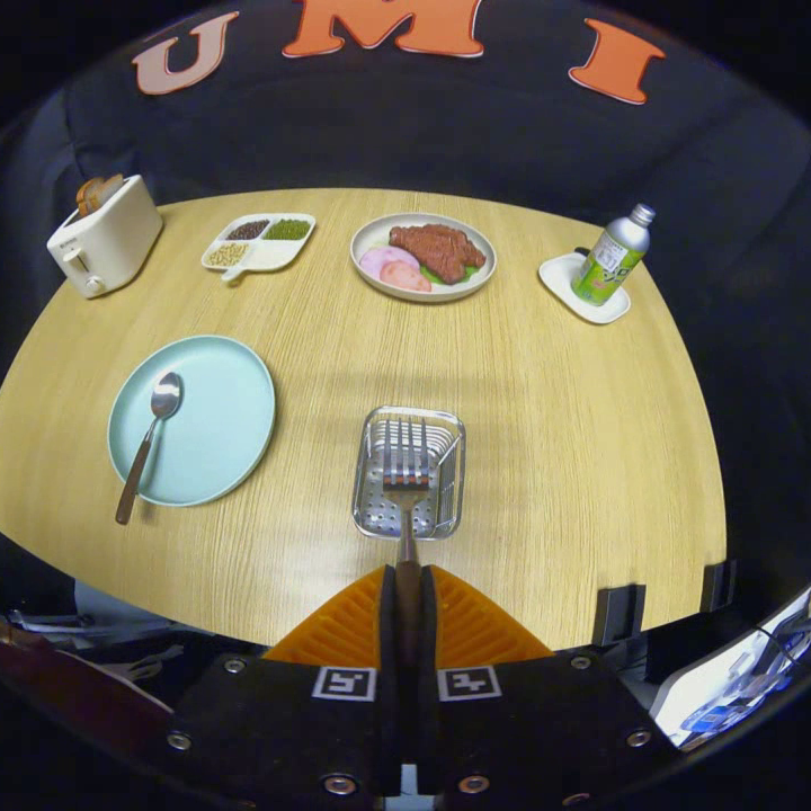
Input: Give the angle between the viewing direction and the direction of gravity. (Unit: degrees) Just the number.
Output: 25
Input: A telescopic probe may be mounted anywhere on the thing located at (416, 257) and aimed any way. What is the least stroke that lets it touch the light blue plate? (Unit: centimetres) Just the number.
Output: 18
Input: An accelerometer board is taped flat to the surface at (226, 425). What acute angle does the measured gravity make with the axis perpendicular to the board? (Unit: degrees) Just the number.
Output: 3
